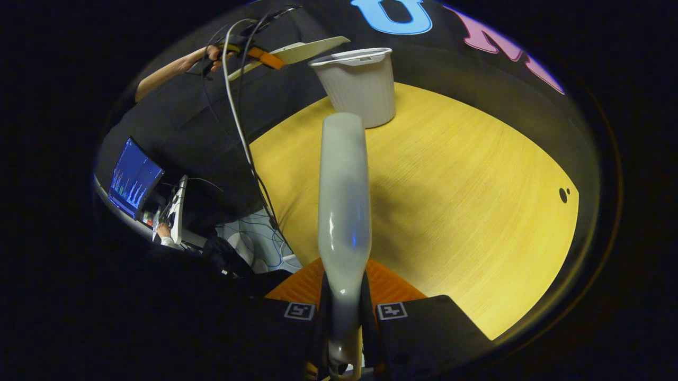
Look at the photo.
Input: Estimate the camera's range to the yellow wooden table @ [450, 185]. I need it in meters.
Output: 0.28m
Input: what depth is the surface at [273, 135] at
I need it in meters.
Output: 0.59m
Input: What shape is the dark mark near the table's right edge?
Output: A small round spot
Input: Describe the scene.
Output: A gripper with orange and black fingers holds a long, smooth, pale grey object over a yellow wooden table. A white bin stands at the far side of the table, with an arm and some cables near it. A lit screen is on the left, and large blue and pink letters show against the dark background at the top.
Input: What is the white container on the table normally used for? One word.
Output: Trash
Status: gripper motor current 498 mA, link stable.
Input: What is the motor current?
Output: The gripper motor current is 498 mA.
